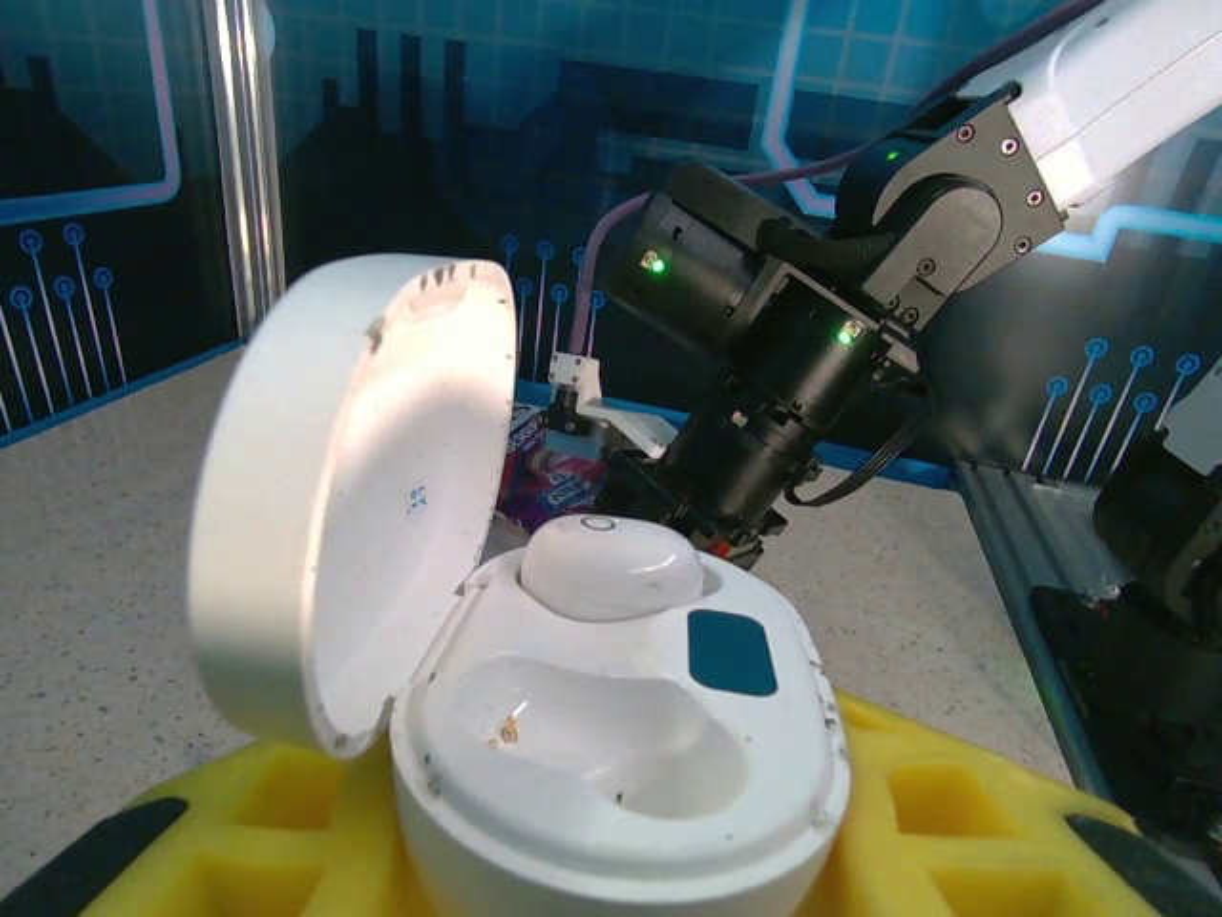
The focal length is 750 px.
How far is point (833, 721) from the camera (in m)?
0.066
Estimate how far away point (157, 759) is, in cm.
31.8
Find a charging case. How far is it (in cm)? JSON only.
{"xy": [604, 705], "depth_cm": 6.2}
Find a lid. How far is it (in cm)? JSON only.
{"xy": [384, 495], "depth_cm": 7.2}
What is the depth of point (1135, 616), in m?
0.385
